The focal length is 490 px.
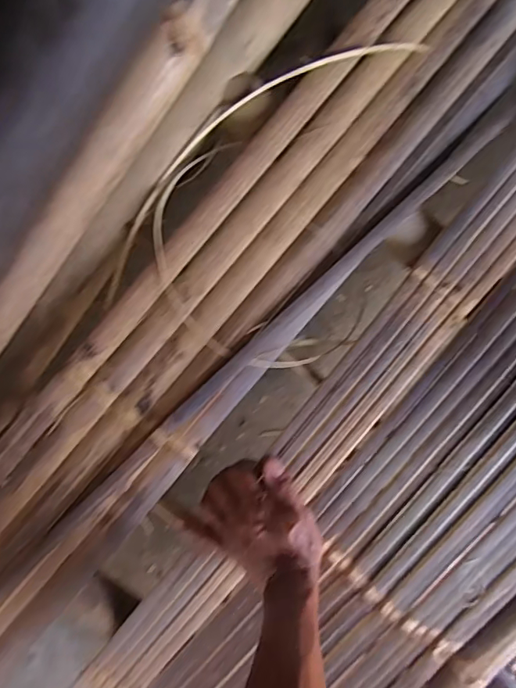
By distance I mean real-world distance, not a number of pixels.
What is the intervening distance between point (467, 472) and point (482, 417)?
59 mm

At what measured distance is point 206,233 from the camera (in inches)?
18.08

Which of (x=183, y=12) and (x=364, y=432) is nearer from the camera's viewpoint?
(x=183, y=12)

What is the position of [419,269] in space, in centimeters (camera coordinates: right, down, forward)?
(15.2, -7.0, 46.4)

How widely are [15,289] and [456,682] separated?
1.990 feet

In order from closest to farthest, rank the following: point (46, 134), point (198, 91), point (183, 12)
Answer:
point (46, 134) < point (183, 12) < point (198, 91)

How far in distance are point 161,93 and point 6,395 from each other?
33.9cm

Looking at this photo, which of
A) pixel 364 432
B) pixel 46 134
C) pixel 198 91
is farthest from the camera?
pixel 364 432

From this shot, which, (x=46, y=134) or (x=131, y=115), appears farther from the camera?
(x=131, y=115)

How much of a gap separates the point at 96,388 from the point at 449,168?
1.267 ft

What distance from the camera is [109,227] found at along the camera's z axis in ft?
1.544

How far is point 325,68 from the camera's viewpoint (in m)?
0.442

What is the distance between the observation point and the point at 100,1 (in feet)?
0.772

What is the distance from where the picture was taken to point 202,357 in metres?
0.461

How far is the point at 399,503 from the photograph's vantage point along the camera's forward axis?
20.22 inches

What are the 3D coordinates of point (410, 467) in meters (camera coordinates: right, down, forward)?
(0.156, 0.126, 0.505)

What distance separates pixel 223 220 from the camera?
1.506 ft

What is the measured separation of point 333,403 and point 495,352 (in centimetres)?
16.4

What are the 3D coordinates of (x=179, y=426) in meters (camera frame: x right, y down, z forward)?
(-0.074, 0.077, 0.463)

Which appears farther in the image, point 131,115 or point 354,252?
point 354,252

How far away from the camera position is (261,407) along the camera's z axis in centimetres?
85.5

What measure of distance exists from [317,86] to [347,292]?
405 mm

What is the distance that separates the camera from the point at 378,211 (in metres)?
0.452
